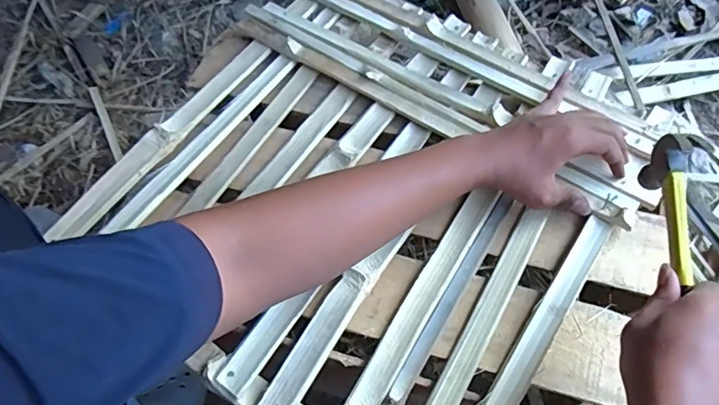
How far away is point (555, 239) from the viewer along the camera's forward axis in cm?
51.4

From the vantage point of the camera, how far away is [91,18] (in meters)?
1.235

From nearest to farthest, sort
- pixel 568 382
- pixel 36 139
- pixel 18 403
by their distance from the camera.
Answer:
pixel 18 403 → pixel 568 382 → pixel 36 139

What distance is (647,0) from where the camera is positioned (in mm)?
1045

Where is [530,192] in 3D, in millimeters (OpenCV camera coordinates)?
(165, -9, 482)

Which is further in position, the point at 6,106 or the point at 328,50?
the point at 6,106

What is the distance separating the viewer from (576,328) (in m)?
0.469

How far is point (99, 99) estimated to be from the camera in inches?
44.21

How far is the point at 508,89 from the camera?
1.964 ft

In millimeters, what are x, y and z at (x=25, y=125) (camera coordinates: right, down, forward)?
(-626, -139, 1099)

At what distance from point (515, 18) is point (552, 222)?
688mm

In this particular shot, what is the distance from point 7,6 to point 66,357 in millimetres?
1281

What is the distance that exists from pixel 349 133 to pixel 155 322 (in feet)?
1.097

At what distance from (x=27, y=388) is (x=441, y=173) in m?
0.332

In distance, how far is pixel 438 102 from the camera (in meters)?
0.606

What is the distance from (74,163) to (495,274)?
0.860m

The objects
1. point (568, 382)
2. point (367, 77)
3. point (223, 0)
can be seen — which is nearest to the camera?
point (568, 382)

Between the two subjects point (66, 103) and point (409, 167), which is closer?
point (409, 167)

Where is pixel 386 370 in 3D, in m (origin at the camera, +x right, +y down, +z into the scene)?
(0.027, 0.155, 0.468)

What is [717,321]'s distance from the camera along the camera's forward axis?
1.004 ft

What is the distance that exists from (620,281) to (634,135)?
0.160m

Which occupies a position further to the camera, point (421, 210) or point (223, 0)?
point (223, 0)

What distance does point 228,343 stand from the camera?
1.641 feet
